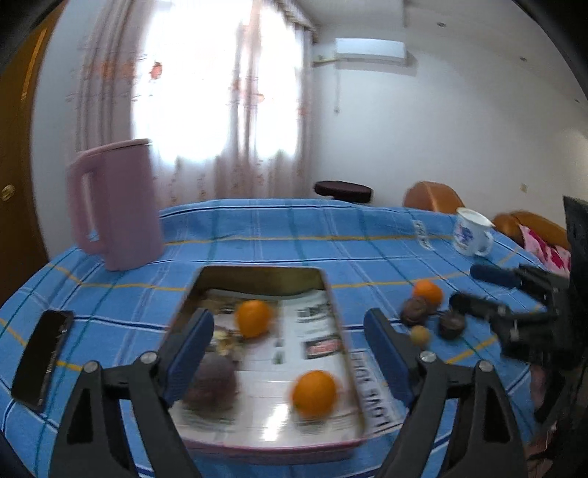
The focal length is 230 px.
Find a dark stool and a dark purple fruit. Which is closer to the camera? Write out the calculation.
Dark stool: at (344, 191), depth ≈ 202.5 cm
Dark purple fruit: at (213, 382), depth ≈ 12.5 cm
Depths: 12.5 < 202.5
Answer: dark purple fruit
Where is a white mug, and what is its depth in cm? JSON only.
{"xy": [472, 232], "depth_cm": 38.8}
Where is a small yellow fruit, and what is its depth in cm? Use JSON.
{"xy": [420, 335], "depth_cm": 19.6}
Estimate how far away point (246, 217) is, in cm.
44.8
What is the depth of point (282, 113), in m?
1.823
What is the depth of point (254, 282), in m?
0.270
